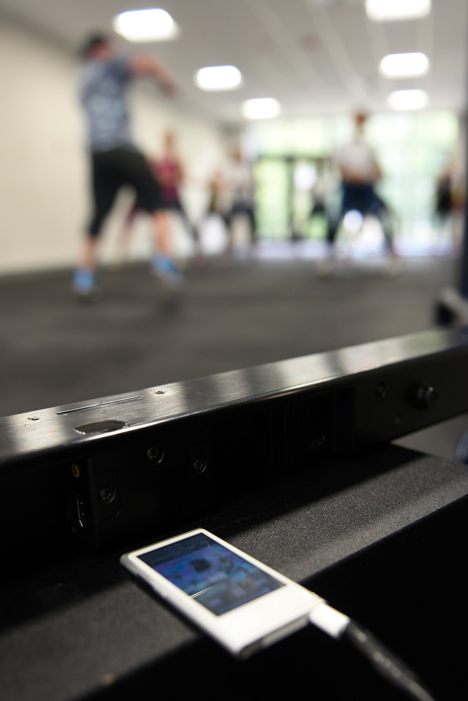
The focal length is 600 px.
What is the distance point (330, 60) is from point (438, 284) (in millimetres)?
3775

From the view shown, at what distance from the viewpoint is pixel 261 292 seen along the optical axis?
3547 mm

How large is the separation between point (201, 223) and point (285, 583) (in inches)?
352

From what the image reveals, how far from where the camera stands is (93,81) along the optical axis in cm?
291

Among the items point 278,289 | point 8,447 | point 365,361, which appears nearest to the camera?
point 8,447

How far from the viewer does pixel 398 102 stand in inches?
349

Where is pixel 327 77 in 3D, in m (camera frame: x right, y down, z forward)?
(1.13, -3.28, 7.25)

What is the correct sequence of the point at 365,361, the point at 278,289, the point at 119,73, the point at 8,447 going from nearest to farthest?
the point at 8,447
the point at 365,361
the point at 119,73
the point at 278,289

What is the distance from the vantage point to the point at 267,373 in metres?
0.55

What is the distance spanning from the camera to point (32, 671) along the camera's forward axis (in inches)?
11.4

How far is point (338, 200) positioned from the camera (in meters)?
4.64

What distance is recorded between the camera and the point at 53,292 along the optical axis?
3764 millimetres

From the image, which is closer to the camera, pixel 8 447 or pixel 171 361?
pixel 8 447

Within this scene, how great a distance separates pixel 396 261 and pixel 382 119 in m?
6.32

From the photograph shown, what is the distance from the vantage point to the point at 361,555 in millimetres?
394

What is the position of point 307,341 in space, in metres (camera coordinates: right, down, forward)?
(0.23, -0.03, 1.92)

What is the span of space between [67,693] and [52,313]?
2.59 metres

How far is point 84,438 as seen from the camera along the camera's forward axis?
14.1 inches

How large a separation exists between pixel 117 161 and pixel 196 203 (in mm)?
6784

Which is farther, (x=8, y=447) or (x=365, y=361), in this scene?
(x=365, y=361)

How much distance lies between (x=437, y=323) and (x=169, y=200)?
14.8 ft

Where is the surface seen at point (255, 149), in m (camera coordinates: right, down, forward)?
(0.39, -3.64, 10.88)

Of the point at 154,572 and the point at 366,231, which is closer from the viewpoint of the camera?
the point at 154,572
